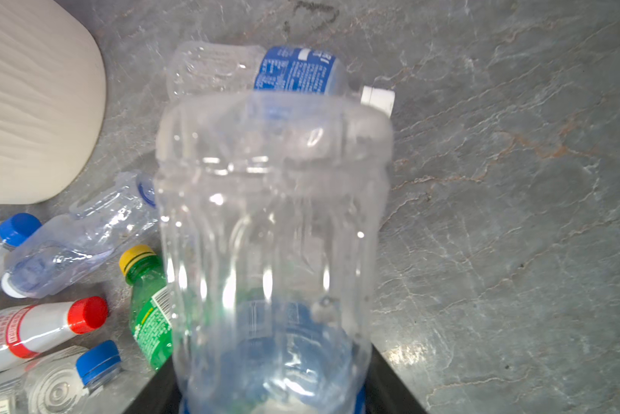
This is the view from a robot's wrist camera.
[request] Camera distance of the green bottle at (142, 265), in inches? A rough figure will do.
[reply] The green bottle at (142, 265) sits about 9 inches away.
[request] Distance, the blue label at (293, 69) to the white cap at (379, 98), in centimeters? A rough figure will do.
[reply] I'd say 6 centimeters.
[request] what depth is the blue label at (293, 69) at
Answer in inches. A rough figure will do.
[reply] Around 6 inches.
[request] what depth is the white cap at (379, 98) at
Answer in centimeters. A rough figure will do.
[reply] About 16 centimeters from the camera.
